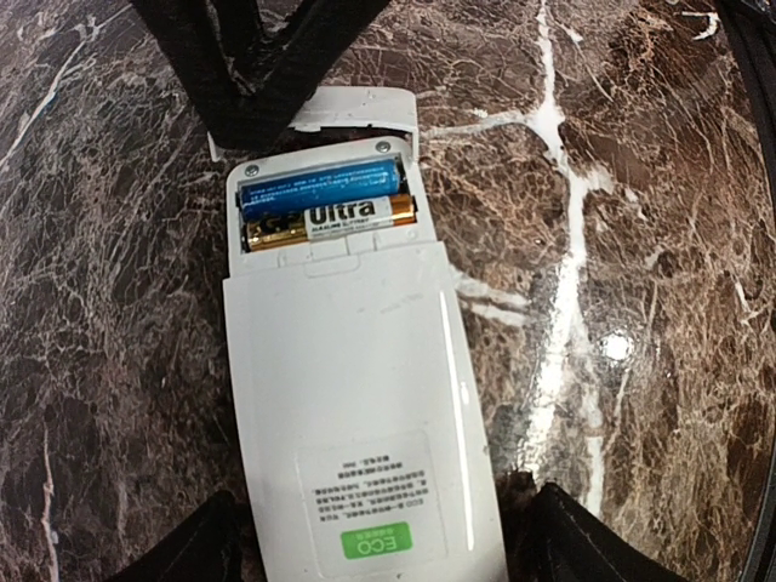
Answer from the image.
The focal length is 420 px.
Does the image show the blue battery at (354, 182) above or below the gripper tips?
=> above
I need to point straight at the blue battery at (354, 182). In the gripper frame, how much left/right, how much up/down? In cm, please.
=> left 0.9; up 7.0
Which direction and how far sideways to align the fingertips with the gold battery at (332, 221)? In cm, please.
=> left 1.4
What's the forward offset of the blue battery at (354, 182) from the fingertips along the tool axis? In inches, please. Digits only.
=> 1.7
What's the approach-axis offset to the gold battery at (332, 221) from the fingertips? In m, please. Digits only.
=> 0.037
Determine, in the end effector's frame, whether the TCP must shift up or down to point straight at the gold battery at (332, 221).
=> up
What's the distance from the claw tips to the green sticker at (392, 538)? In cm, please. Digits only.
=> 1.4
